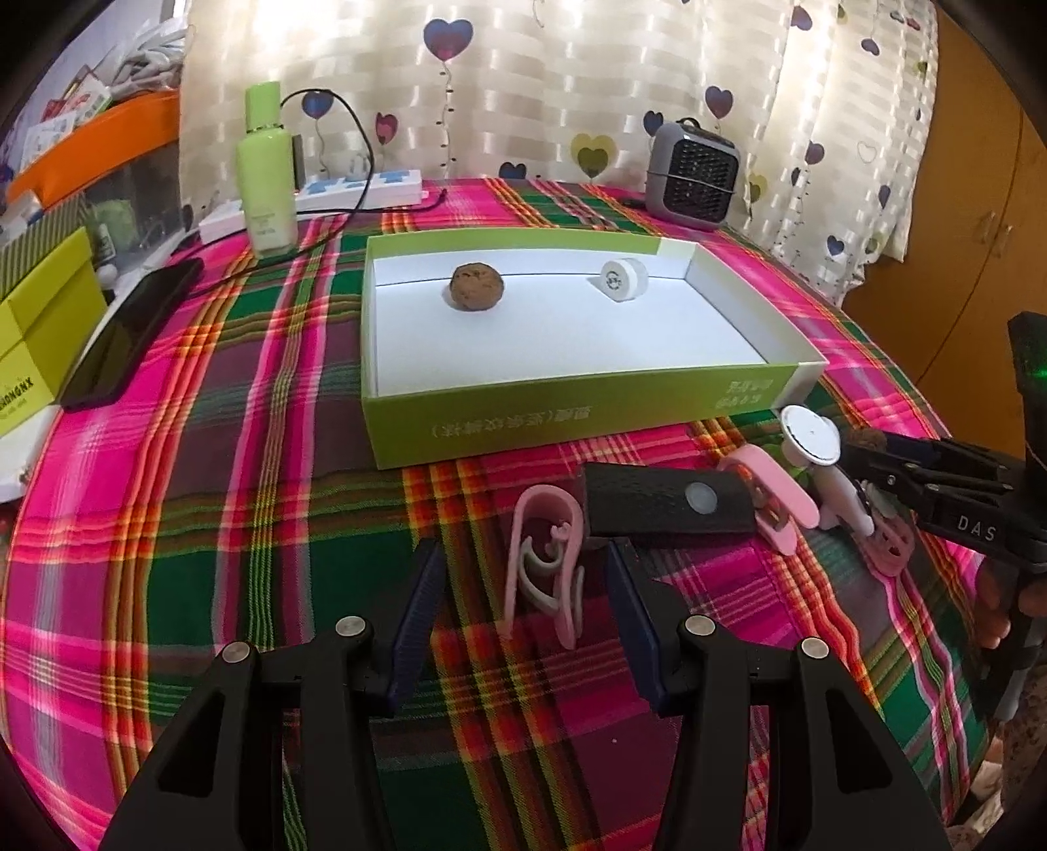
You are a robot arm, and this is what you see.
Query: Range to the white tape roll at (623, 280)? (in metres) Answer in a sentence.
Result: I'd say 0.230 meters.
Query: What's nearer the camera in this picture, the power strip at (357, 190) or the green-and-white box lid at (498, 426)? Answer in a sentence.
Result: The green-and-white box lid is nearer the lens.
Query: Give your best guess for how wide the walnut at (478, 287) is. (in metres) Tell me briefly.
Result: Approximately 0.031 meters.
Query: which one is more distant the black block at (668, 508) or the green bottle at (266, 177)
Answer in a sentence.
Result: It would be the green bottle.
Query: I'm wondering how far the black block at (668, 508) is from the pink clip at (547, 557). (in metres) Tell me briefly.
Result: 0.042 meters or so.
